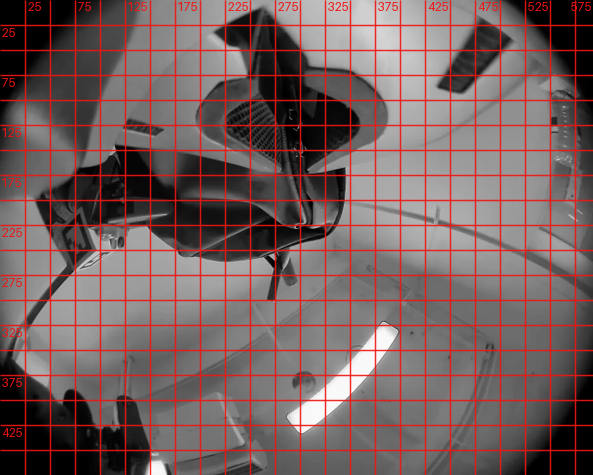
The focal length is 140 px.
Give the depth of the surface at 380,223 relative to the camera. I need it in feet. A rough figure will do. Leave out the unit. 5
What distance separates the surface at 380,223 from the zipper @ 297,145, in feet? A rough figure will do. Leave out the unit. 6
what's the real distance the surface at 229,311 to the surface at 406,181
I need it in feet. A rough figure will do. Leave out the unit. 9
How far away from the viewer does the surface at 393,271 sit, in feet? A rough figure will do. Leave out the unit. 6
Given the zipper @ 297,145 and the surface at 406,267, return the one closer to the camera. zipper @ 297,145
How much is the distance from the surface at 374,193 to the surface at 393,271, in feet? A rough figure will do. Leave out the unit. 4
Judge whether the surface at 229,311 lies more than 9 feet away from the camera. No.
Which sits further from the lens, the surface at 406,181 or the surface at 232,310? surface at 232,310
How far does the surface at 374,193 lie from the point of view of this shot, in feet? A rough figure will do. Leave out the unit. 5
